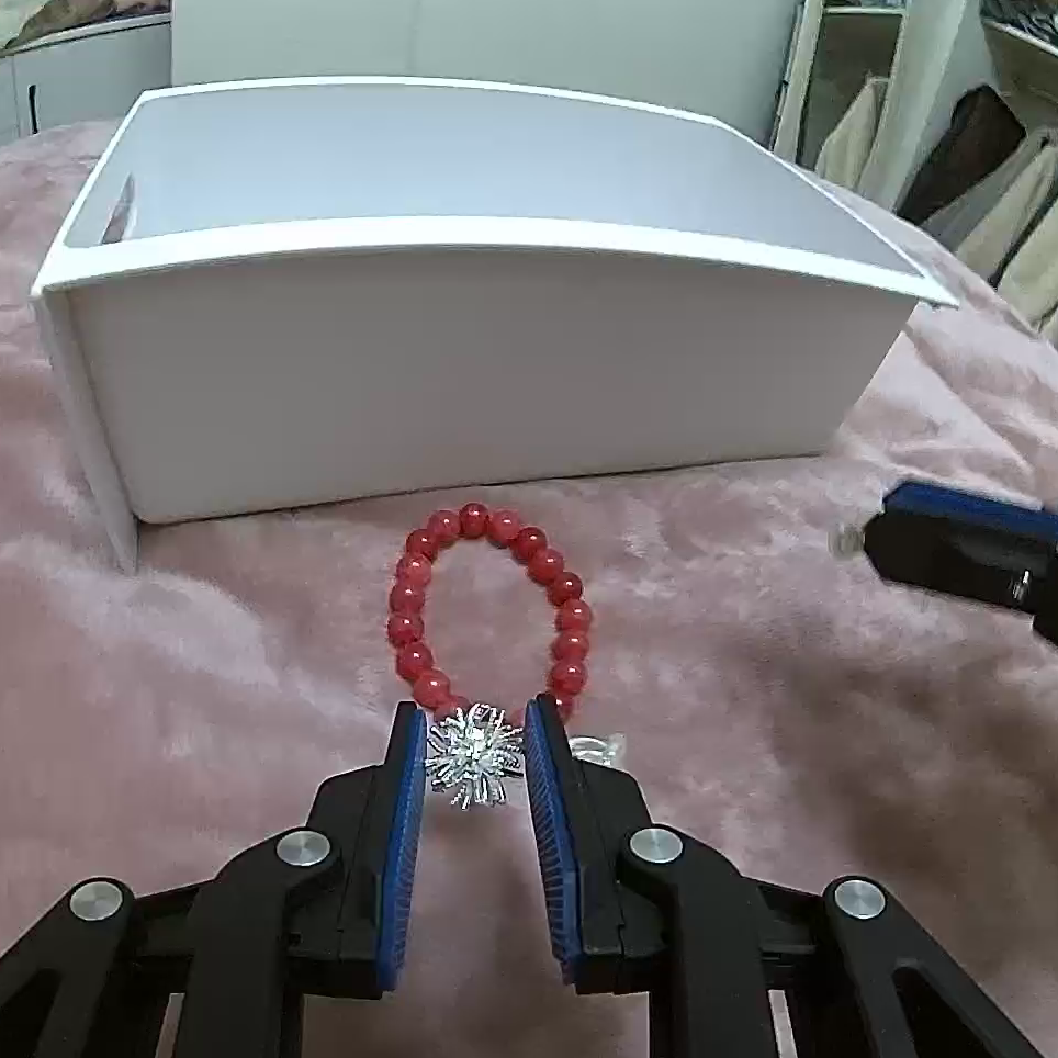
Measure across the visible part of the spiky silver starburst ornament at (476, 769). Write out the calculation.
Physical size ≈ 2.0 cm
Opposite edges: (469, 706), (480, 805)
Size in the image = √((480 - 469)² + (805 - 706)²) = 100 px
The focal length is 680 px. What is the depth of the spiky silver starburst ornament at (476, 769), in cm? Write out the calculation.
Distance = focal length · physical size / size in the image = 680 · 2.0 / 100 = 13.6 cm
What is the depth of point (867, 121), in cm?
147.6
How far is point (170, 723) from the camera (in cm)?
14.8
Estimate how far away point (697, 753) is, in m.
0.173
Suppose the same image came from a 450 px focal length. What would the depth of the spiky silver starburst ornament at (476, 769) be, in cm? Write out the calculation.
Distance = focal length · physical size / size in the image = 450 · 2.0 / 100 = 9.0 cm
